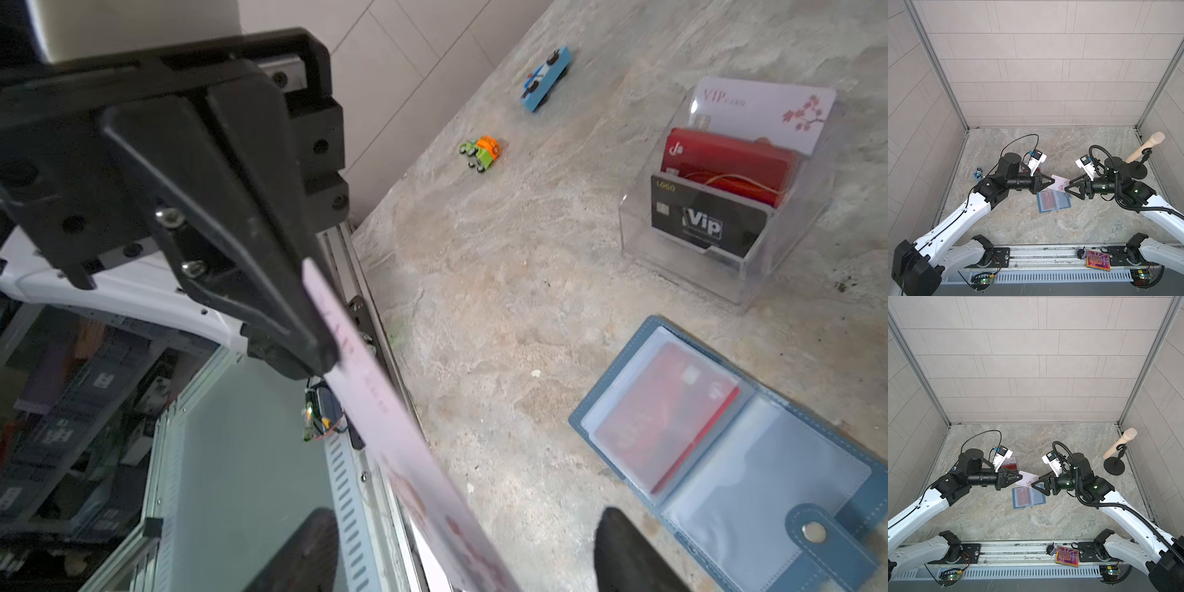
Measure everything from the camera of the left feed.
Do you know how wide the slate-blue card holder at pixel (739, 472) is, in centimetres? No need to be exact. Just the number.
11
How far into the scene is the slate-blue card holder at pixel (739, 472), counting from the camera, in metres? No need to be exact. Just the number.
0.25
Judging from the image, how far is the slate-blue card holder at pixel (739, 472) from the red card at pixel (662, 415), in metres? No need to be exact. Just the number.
0.05
